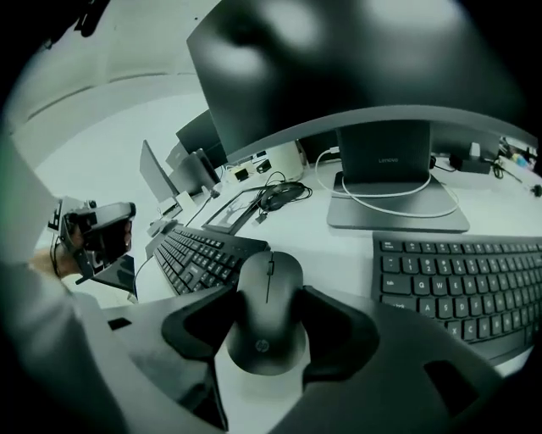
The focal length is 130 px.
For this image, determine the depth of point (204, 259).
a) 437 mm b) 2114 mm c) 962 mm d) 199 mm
d

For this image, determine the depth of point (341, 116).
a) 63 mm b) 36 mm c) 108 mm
c

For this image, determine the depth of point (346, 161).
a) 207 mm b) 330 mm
a

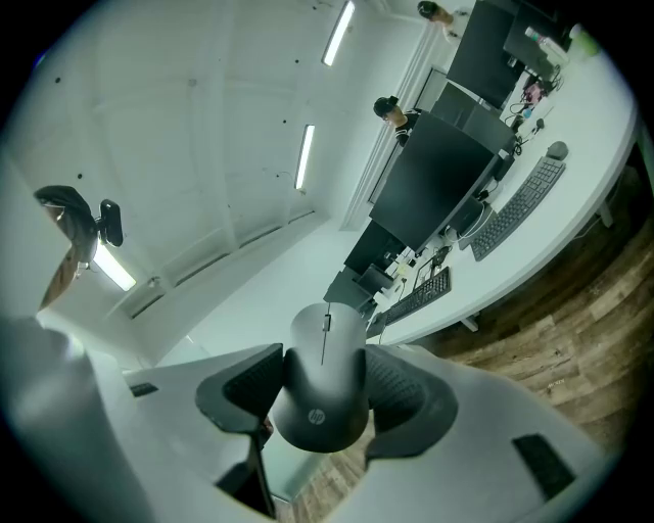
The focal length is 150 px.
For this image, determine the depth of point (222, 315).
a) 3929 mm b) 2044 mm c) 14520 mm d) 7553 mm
b

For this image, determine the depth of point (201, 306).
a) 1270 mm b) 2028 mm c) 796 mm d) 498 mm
b

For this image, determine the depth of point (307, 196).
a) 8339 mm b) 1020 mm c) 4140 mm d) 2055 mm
c

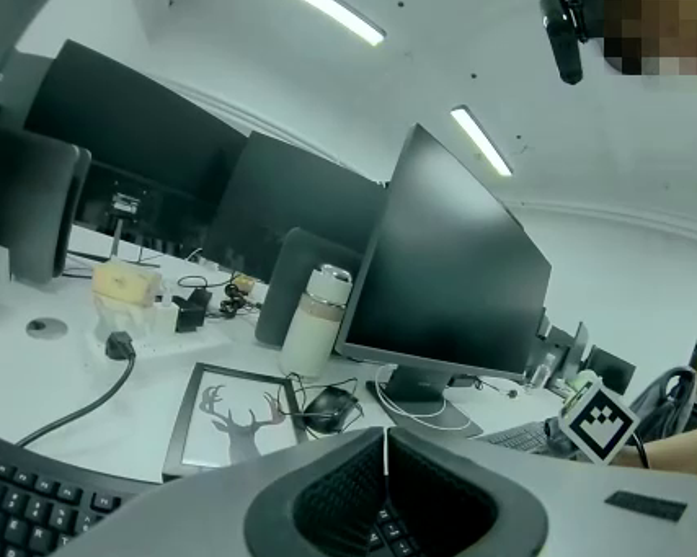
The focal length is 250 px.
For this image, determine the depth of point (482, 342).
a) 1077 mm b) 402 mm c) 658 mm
b

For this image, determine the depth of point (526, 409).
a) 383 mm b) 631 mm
b

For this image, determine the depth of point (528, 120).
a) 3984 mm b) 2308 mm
b

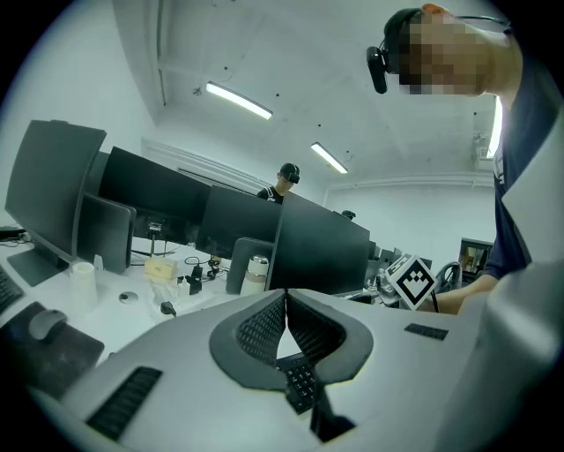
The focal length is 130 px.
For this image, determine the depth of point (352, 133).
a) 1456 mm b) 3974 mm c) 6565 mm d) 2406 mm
d

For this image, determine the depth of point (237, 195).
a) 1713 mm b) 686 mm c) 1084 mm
b

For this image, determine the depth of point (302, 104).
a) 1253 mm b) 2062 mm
b

